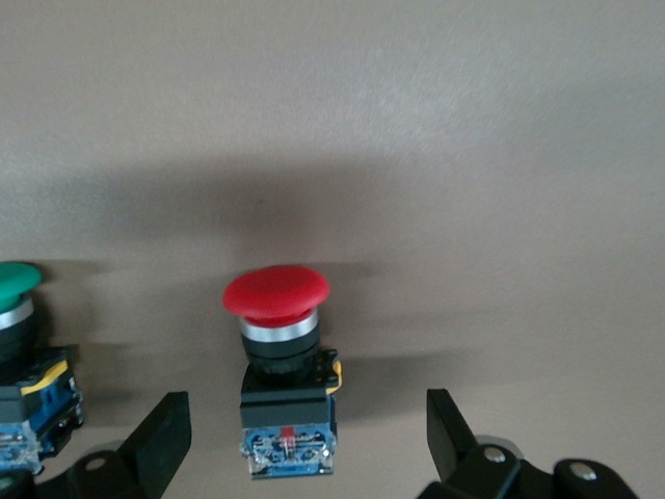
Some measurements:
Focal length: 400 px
Prompt: To place a caption next to the green-capped button at (19, 278) inside the gap between the green-capped button at (19, 278) and the gripper, should it sit to the right or left of the green-capped button at (19, 278)?
Response: Right

Prompt: Name the side of the red cap at (273, 296) where the green-capped button at (19, 278) is, right or left.
Response: Left

